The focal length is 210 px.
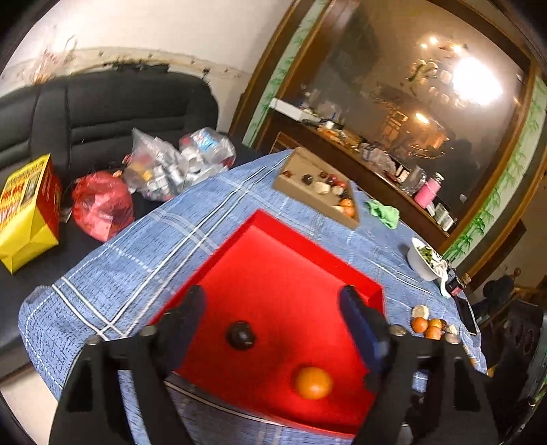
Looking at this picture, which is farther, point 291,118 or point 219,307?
point 291,118

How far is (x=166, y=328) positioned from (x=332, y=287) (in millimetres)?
258

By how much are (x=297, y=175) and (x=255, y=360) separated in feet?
1.540

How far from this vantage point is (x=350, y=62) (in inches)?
34.06

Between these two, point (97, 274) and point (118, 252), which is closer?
point (97, 274)

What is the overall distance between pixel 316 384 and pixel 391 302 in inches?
9.92

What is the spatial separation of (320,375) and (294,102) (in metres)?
1.329

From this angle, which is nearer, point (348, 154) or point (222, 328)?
point (222, 328)

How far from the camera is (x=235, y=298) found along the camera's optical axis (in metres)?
0.213

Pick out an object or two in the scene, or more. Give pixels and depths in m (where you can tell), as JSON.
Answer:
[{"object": "red tray", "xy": [263, 222], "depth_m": 0.305}, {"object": "black sofa", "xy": [103, 112]}, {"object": "phone", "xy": [467, 315]}, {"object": "cardboard box", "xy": [304, 194], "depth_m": 0.408}, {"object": "green cloth", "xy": [385, 212], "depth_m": 0.622}, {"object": "orange", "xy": [314, 382], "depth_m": 0.148}]

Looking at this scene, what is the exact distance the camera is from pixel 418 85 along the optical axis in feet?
2.306

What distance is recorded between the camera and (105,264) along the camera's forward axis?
15.5 cm

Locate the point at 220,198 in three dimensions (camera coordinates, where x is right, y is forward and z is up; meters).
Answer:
(-0.082, 0.322, 0.050)

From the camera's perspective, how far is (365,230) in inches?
19.58

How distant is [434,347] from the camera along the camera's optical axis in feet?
0.192

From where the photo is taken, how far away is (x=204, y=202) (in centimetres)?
29.6

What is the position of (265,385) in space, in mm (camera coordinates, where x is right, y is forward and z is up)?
(-7, 152, -140)

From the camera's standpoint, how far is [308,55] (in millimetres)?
884
